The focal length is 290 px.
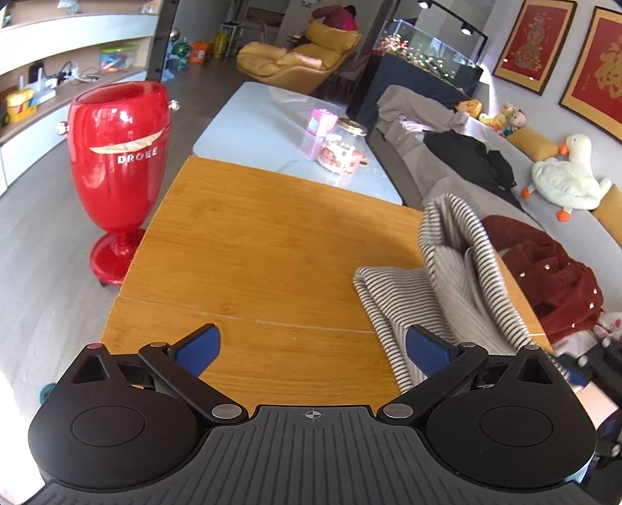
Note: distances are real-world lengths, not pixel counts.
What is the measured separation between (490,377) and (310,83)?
2421 millimetres

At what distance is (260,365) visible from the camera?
8.03 inches

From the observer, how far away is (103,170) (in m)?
0.462

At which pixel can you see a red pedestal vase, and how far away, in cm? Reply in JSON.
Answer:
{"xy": [117, 171], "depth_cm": 48.0}

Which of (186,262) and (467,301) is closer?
(467,301)

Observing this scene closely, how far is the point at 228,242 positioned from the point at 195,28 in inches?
173.31

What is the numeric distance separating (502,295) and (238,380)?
0.193 m

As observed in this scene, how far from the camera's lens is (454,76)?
6.951 feet

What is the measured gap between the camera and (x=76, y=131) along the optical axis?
0.398 m

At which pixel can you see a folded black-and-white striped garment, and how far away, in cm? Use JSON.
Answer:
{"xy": [447, 280], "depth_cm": 19.7}

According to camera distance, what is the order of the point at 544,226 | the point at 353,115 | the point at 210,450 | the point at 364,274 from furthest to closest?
the point at 353,115 > the point at 544,226 > the point at 364,274 > the point at 210,450

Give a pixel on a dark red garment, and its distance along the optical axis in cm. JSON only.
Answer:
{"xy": [552, 272], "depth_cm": 67.5}

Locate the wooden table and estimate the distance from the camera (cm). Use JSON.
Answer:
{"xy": [272, 241], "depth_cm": 30.9}

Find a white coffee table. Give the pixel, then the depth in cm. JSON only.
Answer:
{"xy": [272, 128], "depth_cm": 90.2}

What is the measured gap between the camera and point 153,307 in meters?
0.205

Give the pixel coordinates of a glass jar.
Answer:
(342, 152)

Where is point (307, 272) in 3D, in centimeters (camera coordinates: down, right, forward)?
(1.4, -0.4, 29.2)

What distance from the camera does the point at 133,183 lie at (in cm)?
53.2

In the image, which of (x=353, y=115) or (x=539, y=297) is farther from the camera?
(x=353, y=115)

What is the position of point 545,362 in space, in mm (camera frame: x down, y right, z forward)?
(33, 75, 66)

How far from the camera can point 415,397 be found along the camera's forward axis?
65 mm

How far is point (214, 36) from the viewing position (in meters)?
4.030

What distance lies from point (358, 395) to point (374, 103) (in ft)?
8.126
